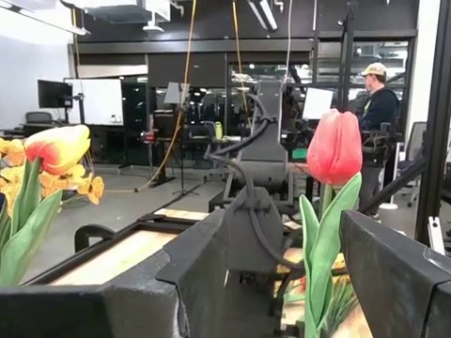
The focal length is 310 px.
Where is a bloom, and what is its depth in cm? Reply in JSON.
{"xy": [58, 145], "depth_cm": 22.1}
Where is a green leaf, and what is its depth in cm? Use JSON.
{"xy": [23, 245], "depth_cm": 20.4}
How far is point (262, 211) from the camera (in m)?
0.29
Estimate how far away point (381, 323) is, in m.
0.08
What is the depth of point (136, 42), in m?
4.83
